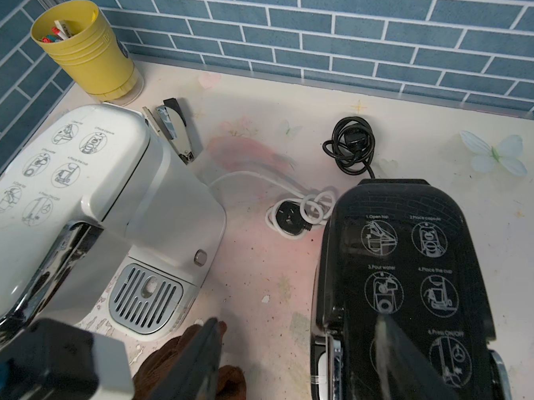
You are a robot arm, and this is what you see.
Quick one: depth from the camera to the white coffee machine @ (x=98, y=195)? around 220 mm
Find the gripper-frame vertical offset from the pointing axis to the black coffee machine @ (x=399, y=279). down by 40 mm
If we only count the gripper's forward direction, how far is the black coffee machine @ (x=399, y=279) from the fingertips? around 59 mm
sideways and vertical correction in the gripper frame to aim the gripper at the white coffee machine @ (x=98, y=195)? left by 160 mm, down by 25 mm
